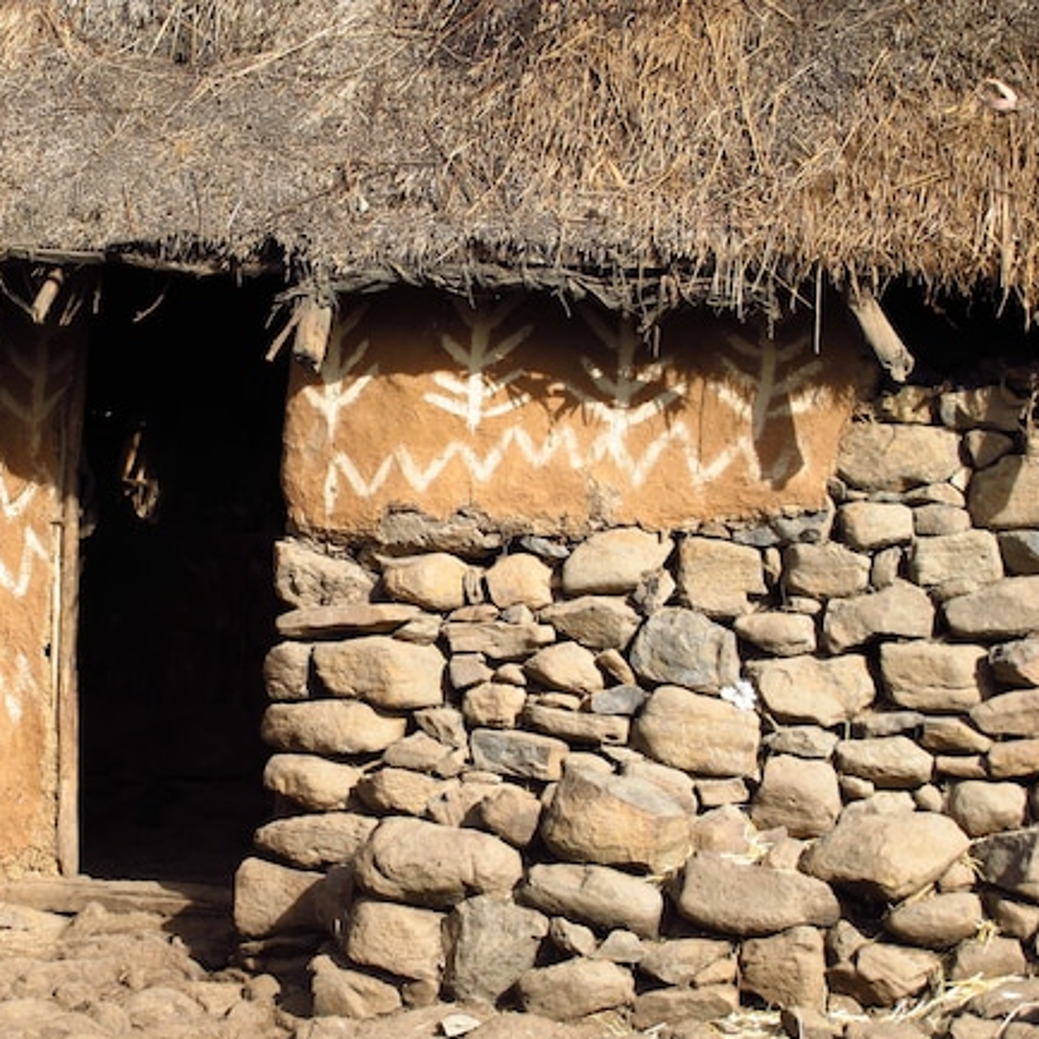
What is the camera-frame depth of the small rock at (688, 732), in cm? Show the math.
Edge pixels: (633, 722), (758, 757)
Actual size across the line of sight: about 35.3 cm
Size in the image = sqrt((758 - 633)^2 + (757 - 722)^2) = 130 px
Focal length: about 1840 px
Distance = focal length * actual size / size in the image = 1840 * 35.3 / 130 = 499.6 cm
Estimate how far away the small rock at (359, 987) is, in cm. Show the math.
Edge pixels: (309, 988), (401, 995)
Actual size across the line of sight: about 24.3 cm
Size in the image = sqrt((401 - 309)^2 + (995 - 988)^2) = 92 px
Distance = focal length * actual size / size in the image = 1840 * 24.3 / 92 = 486.0 cm
